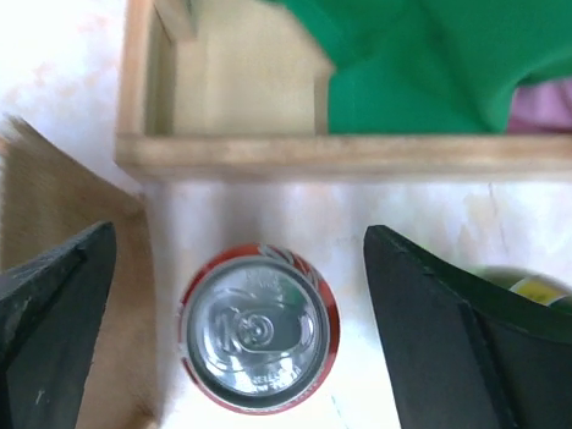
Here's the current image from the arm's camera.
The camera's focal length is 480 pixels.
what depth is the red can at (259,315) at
The depth is 174mm.

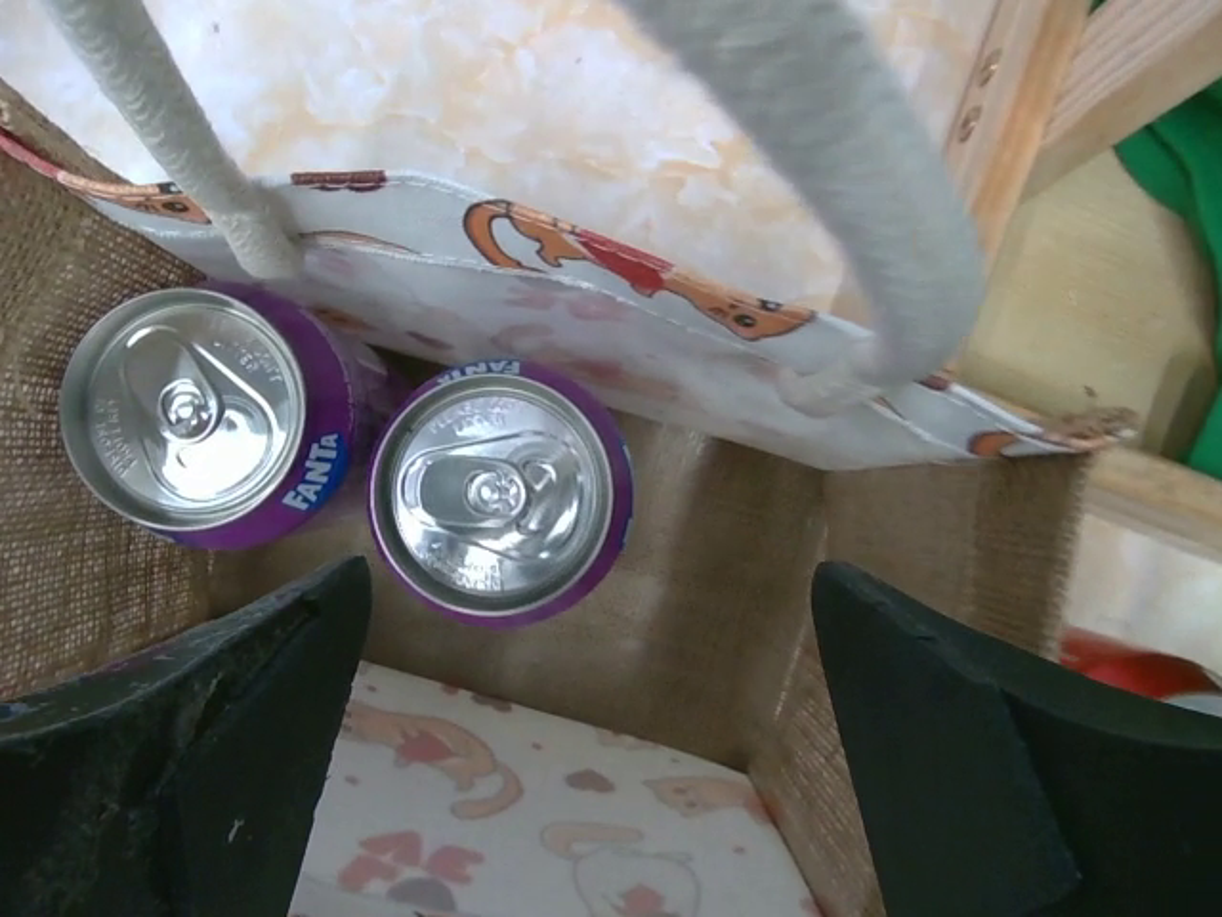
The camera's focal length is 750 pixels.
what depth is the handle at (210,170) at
The depth is 115mm.

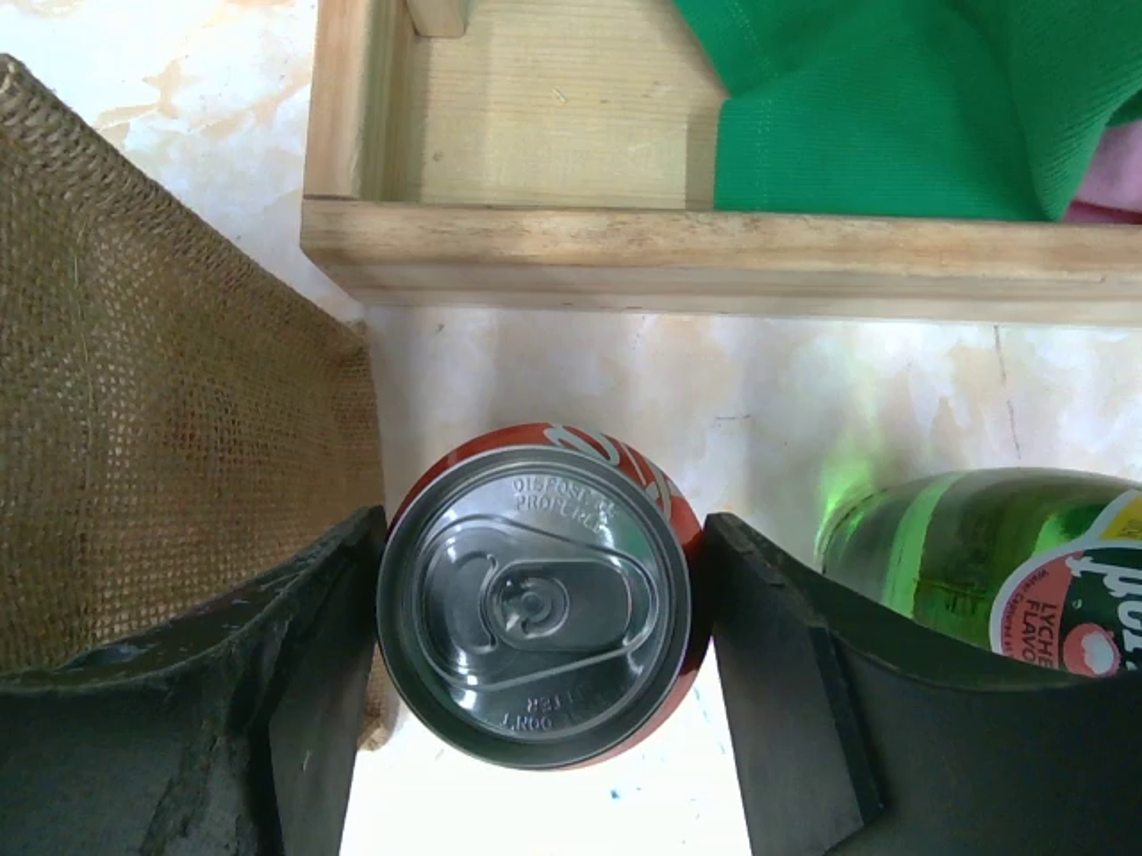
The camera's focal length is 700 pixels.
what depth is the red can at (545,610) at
The depth is 116mm.

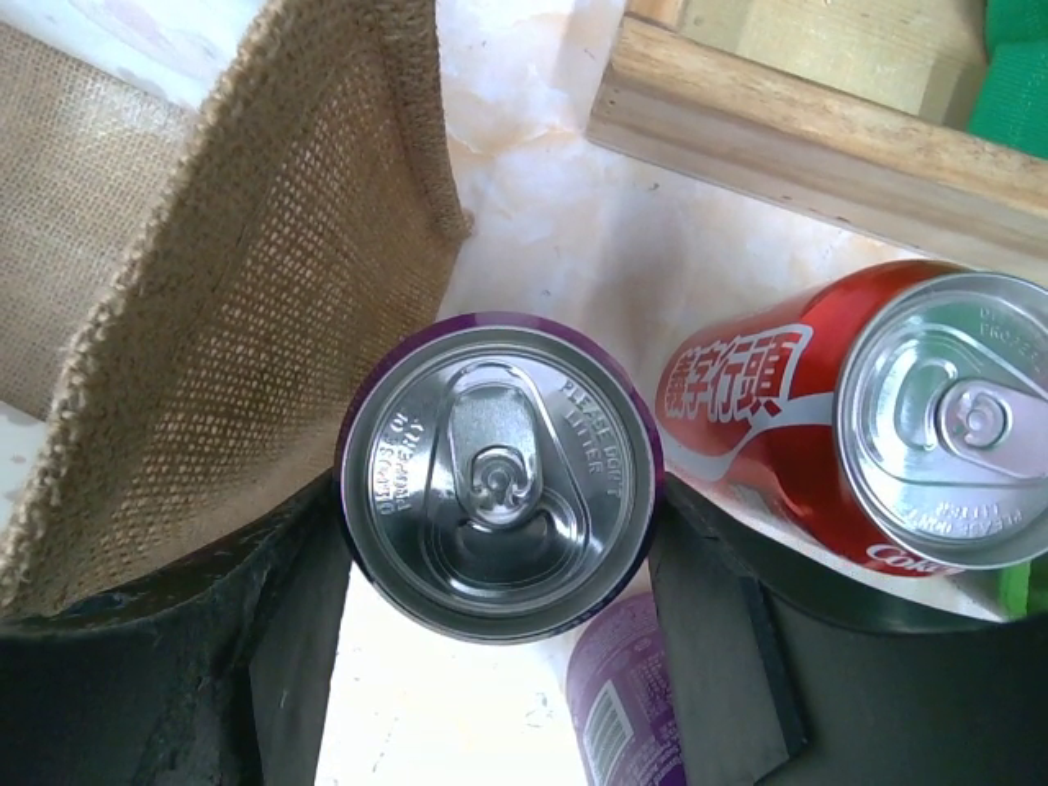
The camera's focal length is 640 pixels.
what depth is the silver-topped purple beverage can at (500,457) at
The depth is 119mm.

